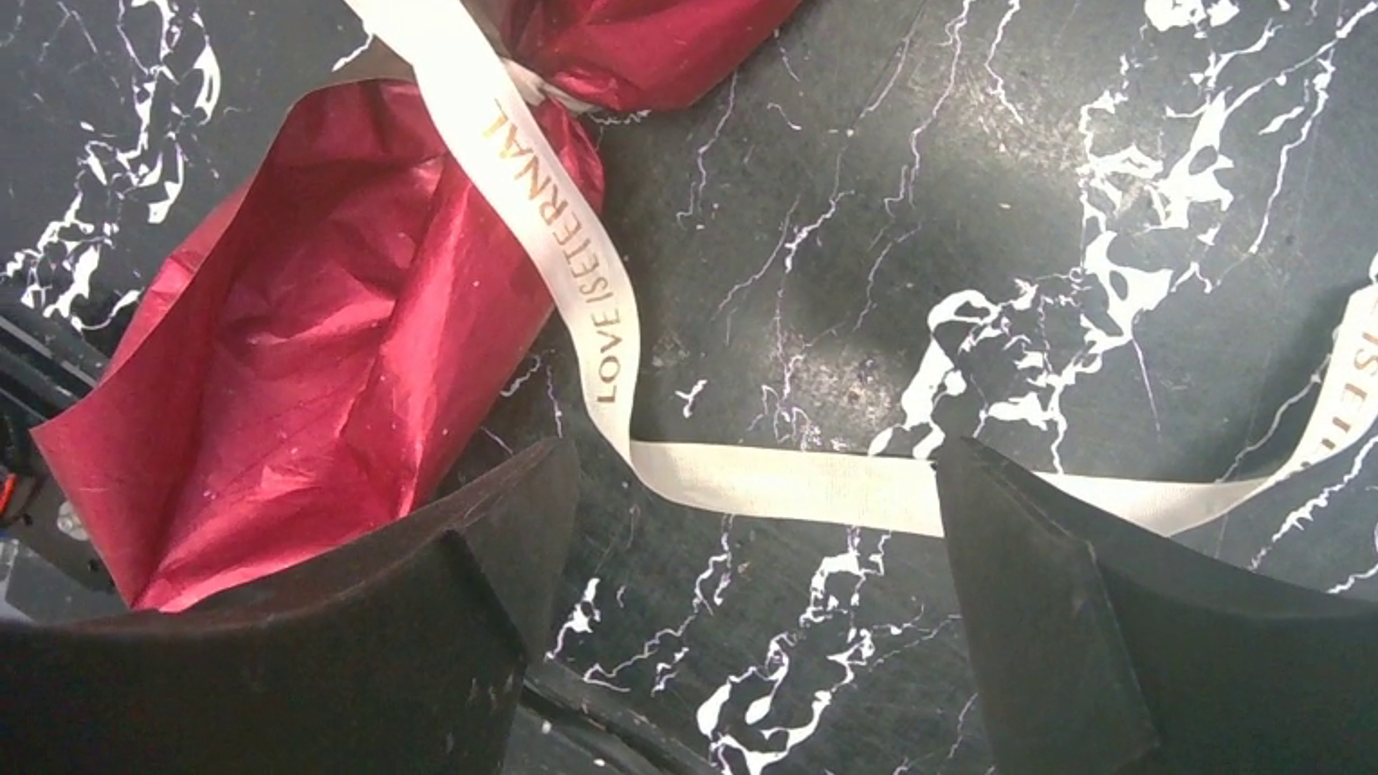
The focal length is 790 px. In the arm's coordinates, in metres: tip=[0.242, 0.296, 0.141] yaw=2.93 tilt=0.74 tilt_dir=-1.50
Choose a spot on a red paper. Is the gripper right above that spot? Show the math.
Red paper: pixel (341, 316)
Going straight down, the gripper lands at: (826, 342)
Offset right in the picture ≈ -0.133 m
Offset up in the picture ≈ 0.013 m
Picture right, in the arm's axes = (cos(yaw), sin(yaw)) = (cos(2.93), sin(2.93)) = (-0.978, 0.210)
Picture up, in the arm's axes = (-sin(yaw), cos(yaw)) = (-0.210, -0.978)
Move = offset right · picture right + offset up · picture up = -0.133 · (-0.978, 0.210) + 0.013 · (-0.210, -0.978) = (0.127, -0.041) m
Target = tip + move = (0.242, 0.296) + (0.127, -0.041) = (0.369, 0.255) m
Length of the move = √(0.127² + (-0.041)²) = 0.133 m
Lined up (within 0.02 m)? 0.133 ≥ 0.02, so no
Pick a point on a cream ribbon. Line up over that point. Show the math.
Cream ribbon: pixel (789, 485)
Going straight down, the gripper lands at: (826, 342)
Offset right in the picture ≈ -0.013 m
Offset up in the picture ≈ -0.053 m
Picture right, in the arm's axes = (cos(yaw), sin(yaw)) = (cos(2.93), sin(2.93)) = (-0.978, 0.210)
Picture up, in the arm's axes = (-sin(yaw), cos(yaw)) = (-0.210, -0.978)
Move = offset right · picture right + offset up · picture up = -0.013 · (-0.978, 0.210) + (-0.053) · (-0.210, -0.978) = (0.024, 0.049) m
Target = tip + move = (0.242, 0.296) + (0.024, 0.049) = (0.266, 0.345) m
Length of the move = √(0.024² + 0.049²) = 0.055 m
Lined up to begin with (within 0.02 m)? 0.055 ≥ 0.02, so no
